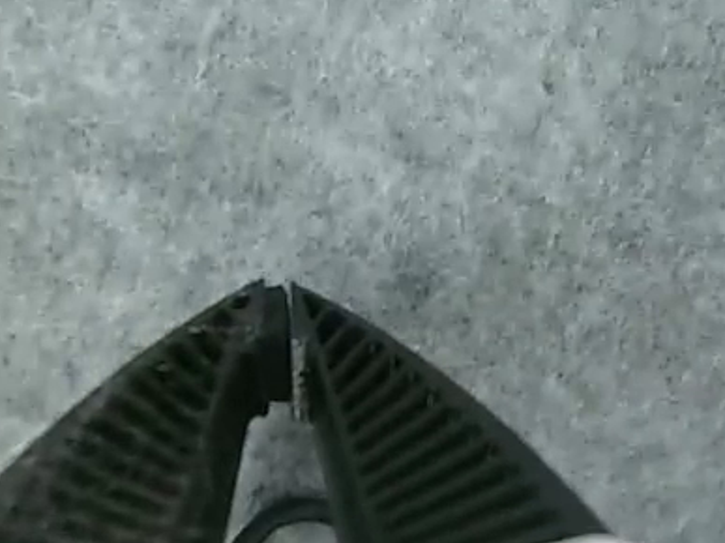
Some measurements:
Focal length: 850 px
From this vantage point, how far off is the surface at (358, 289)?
The surface at (358, 289) sits about 5.4 in away.
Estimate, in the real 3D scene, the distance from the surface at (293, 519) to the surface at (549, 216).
I'd say 2.5 in.
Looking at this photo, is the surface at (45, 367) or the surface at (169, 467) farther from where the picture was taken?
It would be the surface at (45, 367).
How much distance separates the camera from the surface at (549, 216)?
It's 5.6 in away.
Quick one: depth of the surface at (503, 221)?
It's roughly 5.5 in from the lens.
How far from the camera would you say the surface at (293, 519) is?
Estimated at 5.4 in.
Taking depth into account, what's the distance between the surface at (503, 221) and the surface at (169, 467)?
Somewhere around 2.8 in.
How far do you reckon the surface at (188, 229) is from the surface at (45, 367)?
That's roughly 1.2 in.
